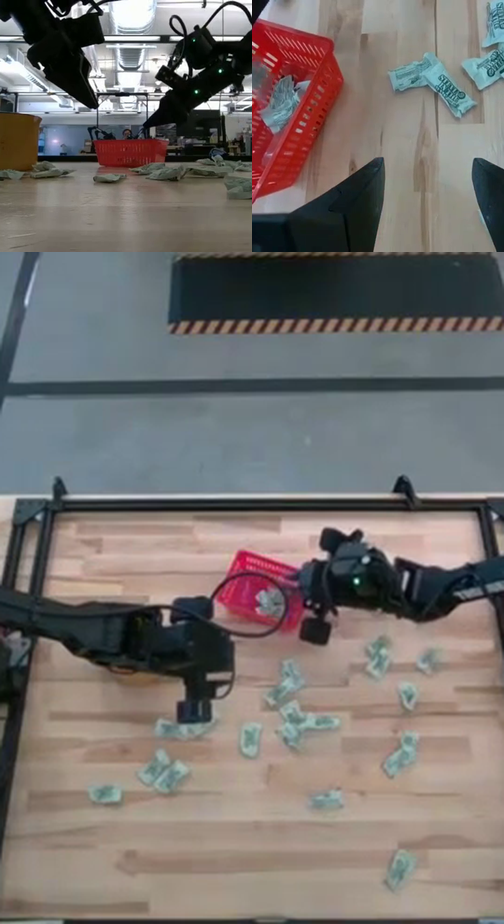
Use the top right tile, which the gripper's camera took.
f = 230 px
[INFO] the crumpled sachet at (x=281, y=105) along-axis offset from fingertips: 130 millimeters
[INFO] lateral correction for the crumpled sachet at (x=281, y=105): left
